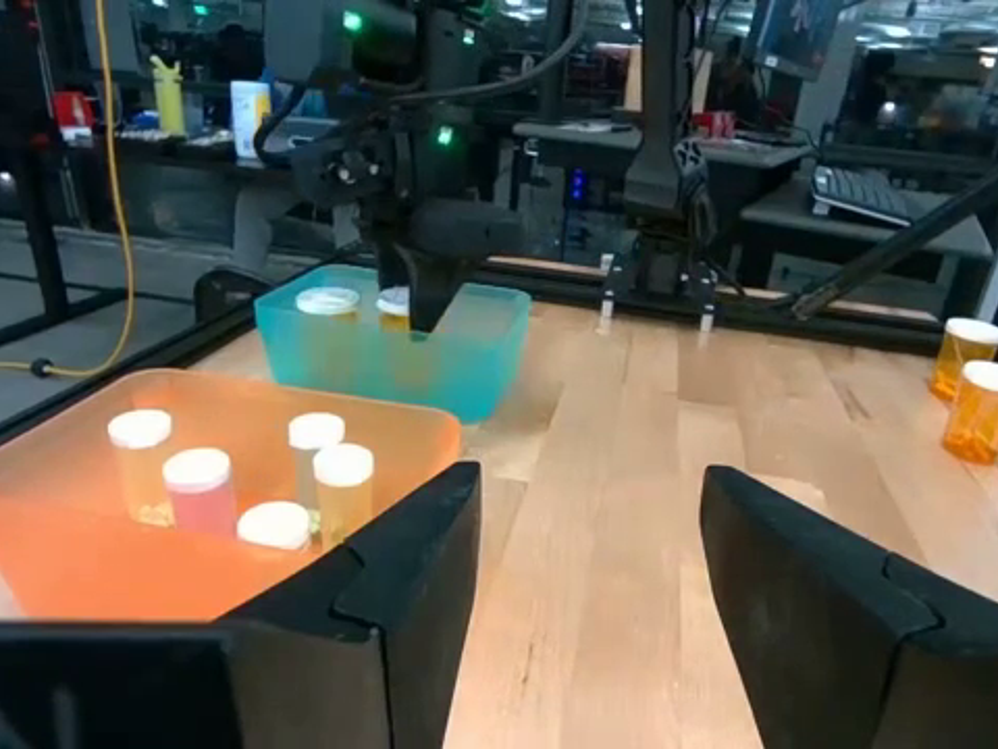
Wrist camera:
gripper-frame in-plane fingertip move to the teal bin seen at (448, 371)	Left: 7.0 centimetres, down: 9.5 centimetres
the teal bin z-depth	46.1 centimetres
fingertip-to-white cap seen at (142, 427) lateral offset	Left: 19.8 centimetres
